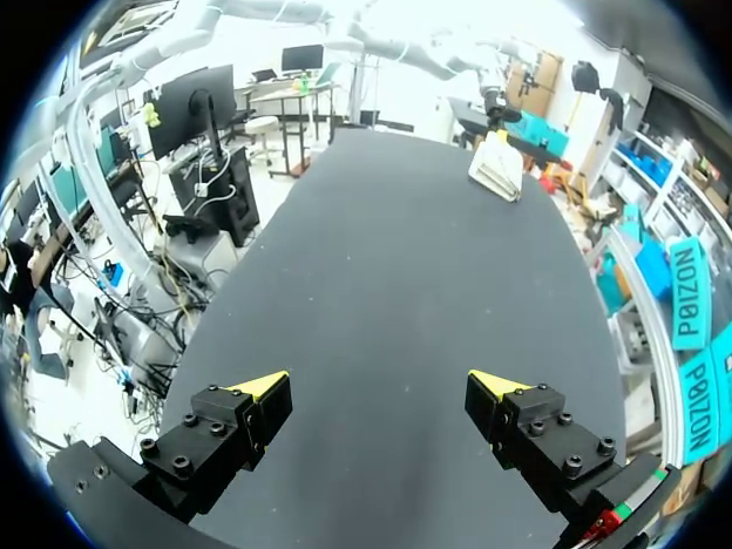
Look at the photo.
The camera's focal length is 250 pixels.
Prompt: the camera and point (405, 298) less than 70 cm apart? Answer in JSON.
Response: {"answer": true}

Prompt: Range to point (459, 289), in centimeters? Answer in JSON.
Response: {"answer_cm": 34.4}

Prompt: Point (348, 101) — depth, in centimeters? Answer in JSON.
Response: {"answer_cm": 164.8}

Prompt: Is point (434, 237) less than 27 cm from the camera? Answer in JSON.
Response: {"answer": false}

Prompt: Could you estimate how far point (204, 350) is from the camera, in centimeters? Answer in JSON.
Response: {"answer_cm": 25.4}

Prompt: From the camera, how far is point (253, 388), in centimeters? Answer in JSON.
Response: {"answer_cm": 8.6}

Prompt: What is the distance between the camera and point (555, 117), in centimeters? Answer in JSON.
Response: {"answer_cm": 204.4}

